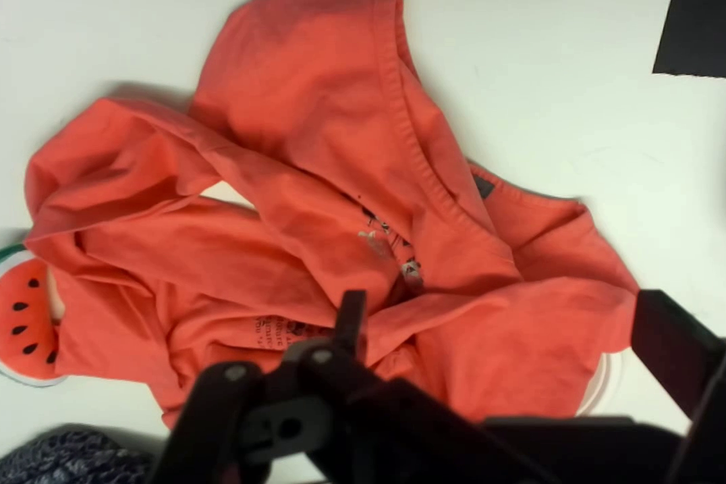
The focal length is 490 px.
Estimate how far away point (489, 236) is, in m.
0.315
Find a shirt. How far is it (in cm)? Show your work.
Pixel: (319, 88)
Endpoints: (31, 217), (584, 205)
Size in pixels = √((584 − 31)² + (217 − 205)²) = 553 px
Real size ≈ 37.7 cm
Distance from the camera = focal length × real size / size in pixels = 490 × 37.7 / 553 = 33.4 cm
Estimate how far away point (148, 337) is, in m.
0.403
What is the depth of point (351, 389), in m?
0.099
